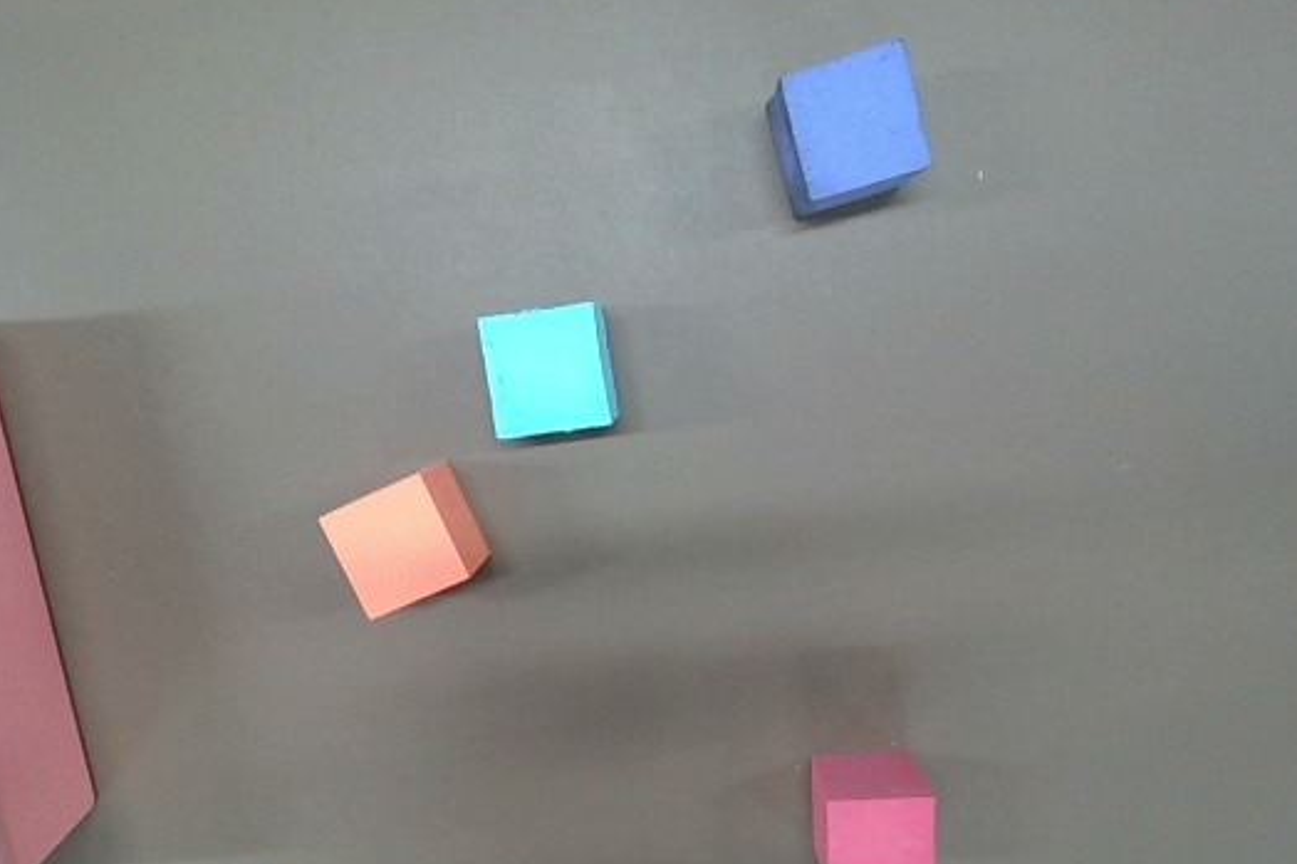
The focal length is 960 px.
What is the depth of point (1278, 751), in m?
0.562
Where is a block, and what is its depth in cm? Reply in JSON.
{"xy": [407, 540], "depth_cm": 48.9}
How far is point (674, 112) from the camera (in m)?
0.499
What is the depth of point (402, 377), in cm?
53.3
